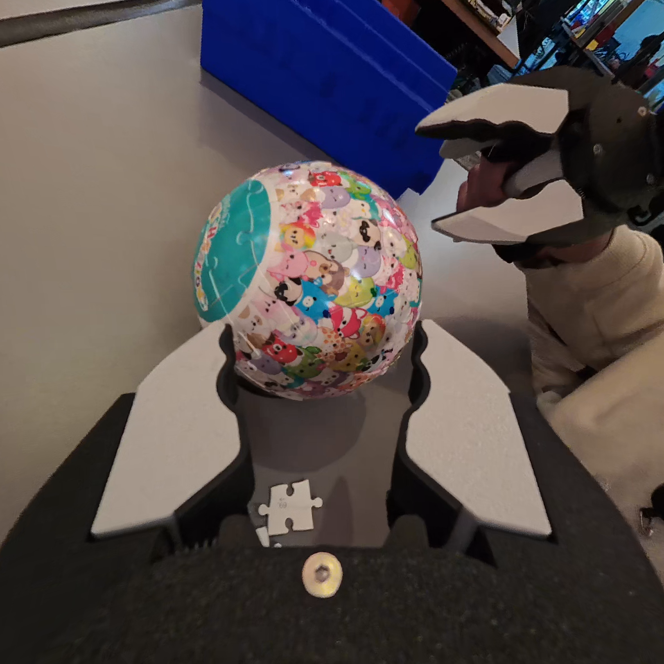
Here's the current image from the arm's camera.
direct distance the surface at (x=660, y=14)–the surface at (x=599, y=453) (centimeters): 632.0
the surface at (x=660, y=14) or the surface at (x=55, y=490) in front: surface at (x=55, y=490)
depth to the surface at (x=599, y=453) (centimeters): 29.3
the surface at (x=154, y=144) depth from viewpoint (centimeters): 28.5
